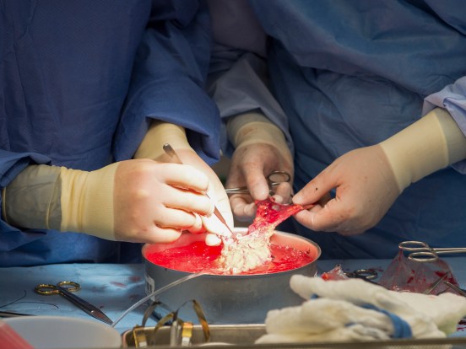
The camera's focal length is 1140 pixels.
In this image, the depth of pixel (x=327, y=337) is roughly 0.84 metres.
Between the white latex glove at (x=109, y=201) and pixel (x=235, y=74), the nearer to the camera turns out to be the white latex glove at (x=109, y=201).
The surgical scissors at (x=433, y=254) is at a depth of 1.09 metres.
The distance between the lens and pixel (x=374, y=24) is 1.39 metres.
In camera coordinates, pixel (x=10, y=1) has a depth of 1.23 metres.
Measured point to point, the surgical scissors at (x=433, y=254) and the white latex glove at (x=109, y=201) are 0.37 metres apart.
